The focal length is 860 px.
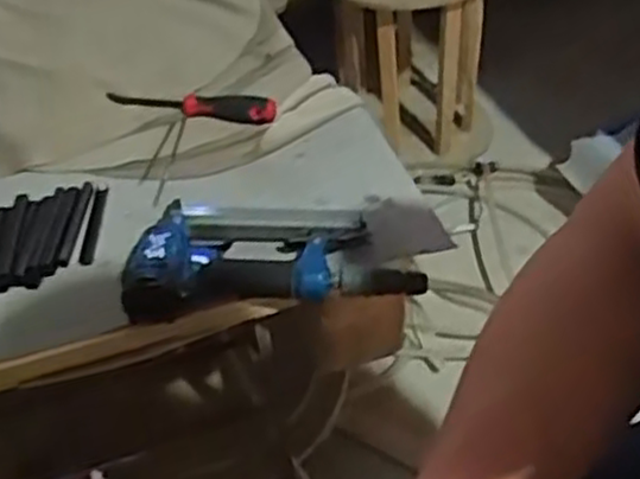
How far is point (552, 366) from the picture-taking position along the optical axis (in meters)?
0.434

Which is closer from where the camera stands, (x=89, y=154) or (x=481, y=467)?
(x=481, y=467)

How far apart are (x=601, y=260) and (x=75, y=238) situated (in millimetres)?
519

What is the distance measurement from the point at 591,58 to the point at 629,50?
0.091 metres

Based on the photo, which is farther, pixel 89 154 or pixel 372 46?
pixel 372 46

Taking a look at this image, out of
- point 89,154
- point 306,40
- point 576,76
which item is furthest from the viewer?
point 576,76

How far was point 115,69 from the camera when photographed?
1077mm

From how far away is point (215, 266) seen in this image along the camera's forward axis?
73.5 cm

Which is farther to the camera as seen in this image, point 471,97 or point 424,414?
point 471,97

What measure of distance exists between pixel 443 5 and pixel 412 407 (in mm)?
614

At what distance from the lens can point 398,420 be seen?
1.241 m

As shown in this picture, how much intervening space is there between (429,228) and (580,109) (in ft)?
4.392

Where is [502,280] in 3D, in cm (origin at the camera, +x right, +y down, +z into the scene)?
(29.8, 6.7, 140.8)

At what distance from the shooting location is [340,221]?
78.9 centimetres

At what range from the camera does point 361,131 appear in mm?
937

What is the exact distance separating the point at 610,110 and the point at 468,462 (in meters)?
1.755

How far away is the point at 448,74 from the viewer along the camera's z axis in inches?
57.66

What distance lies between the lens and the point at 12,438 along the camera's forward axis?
105.0 centimetres

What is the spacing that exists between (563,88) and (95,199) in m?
1.392

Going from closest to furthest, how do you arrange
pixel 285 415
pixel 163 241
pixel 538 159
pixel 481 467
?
pixel 481 467 → pixel 163 241 → pixel 285 415 → pixel 538 159

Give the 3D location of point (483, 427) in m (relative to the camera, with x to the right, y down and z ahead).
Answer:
(0.081, 0.093, 0.425)

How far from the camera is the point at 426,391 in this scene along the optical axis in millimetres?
1268

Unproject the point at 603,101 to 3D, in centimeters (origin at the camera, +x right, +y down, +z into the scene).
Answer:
(65.8, -32.1, 200.2)
